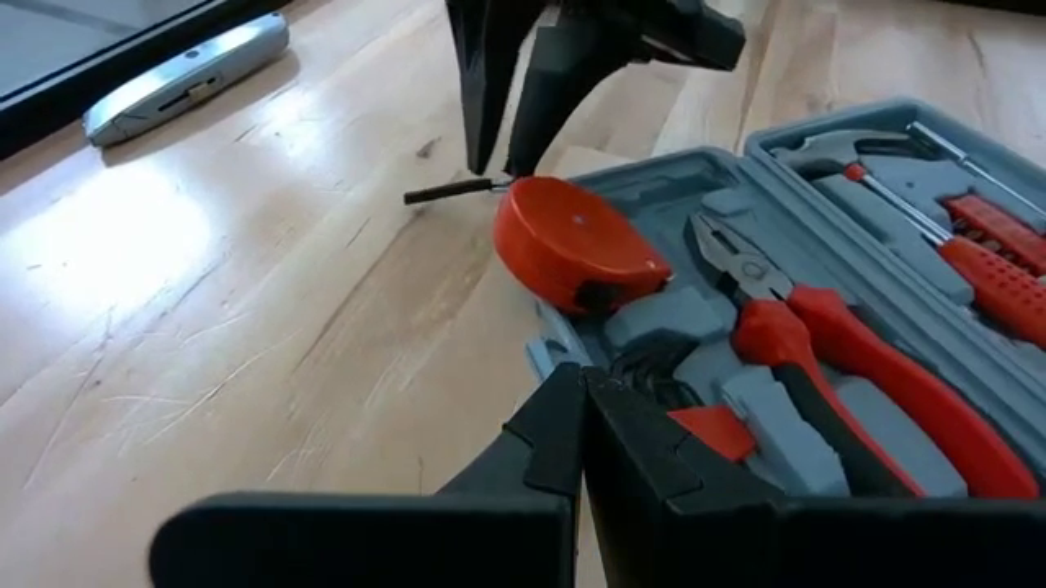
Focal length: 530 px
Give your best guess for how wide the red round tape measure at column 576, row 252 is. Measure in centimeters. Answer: 6.1
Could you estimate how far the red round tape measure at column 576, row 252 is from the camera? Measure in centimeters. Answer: 18.4
